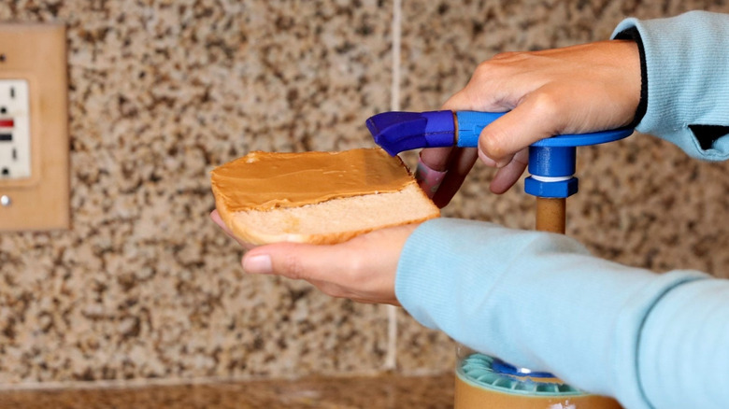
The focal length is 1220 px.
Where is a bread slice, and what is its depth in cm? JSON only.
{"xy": [321, 211], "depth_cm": 61.6}
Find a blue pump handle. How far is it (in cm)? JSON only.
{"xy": [540, 152], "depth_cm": 59.6}
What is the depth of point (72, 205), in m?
0.782
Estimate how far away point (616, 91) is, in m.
0.605
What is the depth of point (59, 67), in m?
0.761
